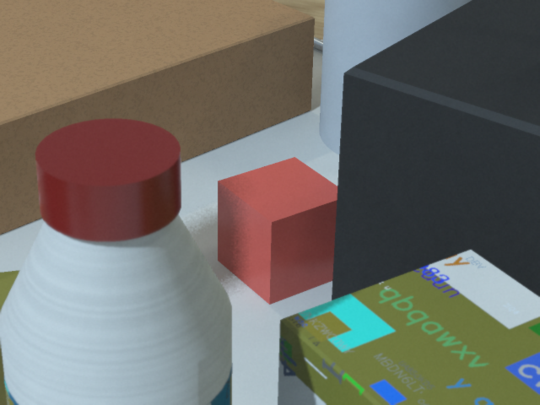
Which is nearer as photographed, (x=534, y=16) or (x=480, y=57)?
(x=480, y=57)

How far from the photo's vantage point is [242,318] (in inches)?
17.27

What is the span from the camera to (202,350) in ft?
0.872

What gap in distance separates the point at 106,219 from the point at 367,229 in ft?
0.576

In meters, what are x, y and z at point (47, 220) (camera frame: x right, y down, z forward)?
(-0.046, 0.004, 0.257)

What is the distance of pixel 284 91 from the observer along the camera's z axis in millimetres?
565

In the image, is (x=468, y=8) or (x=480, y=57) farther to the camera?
(x=468, y=8)

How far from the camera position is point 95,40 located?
1.743 feet

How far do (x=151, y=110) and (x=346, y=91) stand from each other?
0.452ft

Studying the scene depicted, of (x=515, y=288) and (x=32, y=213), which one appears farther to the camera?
(x=32, y=213)

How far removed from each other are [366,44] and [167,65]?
0.082m

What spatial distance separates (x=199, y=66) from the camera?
52.1 centimetres

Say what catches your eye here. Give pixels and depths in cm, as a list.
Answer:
- bottle (115,280): 25.6 cm

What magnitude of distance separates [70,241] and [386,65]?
166 mm

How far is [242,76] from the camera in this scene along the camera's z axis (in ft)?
1.778

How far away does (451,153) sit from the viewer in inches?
14.94

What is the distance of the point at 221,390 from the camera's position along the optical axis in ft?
0.911

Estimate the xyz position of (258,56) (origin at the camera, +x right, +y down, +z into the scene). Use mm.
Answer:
(-5, -64, 544)
